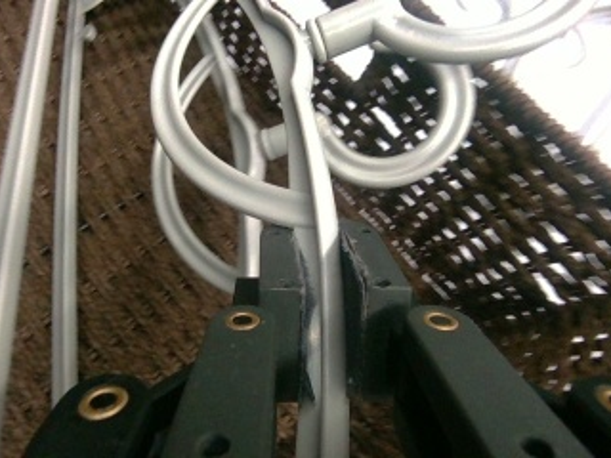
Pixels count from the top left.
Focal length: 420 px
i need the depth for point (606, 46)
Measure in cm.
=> Approx. 44.4 cm
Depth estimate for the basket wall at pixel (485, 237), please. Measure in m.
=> Approx. 0.205 m
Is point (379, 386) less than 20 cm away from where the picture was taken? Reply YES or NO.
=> YES
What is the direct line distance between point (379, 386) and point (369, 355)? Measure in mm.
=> Approx. 7 mm
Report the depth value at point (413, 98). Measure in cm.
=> Approx. 18.9 cm
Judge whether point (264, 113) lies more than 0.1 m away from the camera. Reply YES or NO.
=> YES
